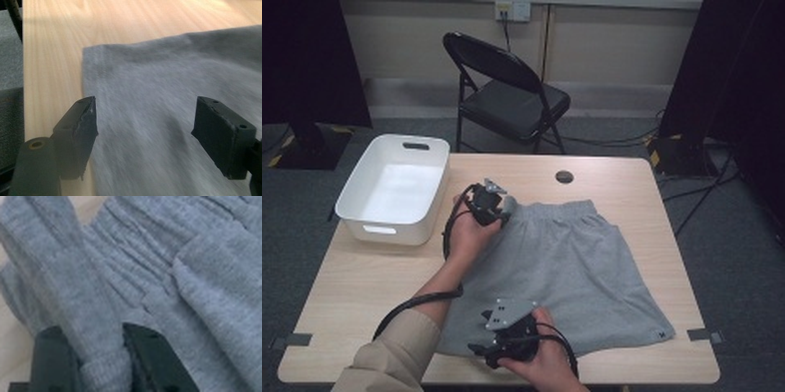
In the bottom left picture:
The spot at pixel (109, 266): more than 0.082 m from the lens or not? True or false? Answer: True.
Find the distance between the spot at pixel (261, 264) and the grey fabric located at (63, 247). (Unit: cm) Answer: 9.8
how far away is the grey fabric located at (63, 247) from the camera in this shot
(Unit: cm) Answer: 12.2
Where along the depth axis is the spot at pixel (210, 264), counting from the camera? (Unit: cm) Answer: 18.2
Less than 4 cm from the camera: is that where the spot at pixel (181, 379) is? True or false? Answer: False.
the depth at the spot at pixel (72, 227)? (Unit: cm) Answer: 13.1
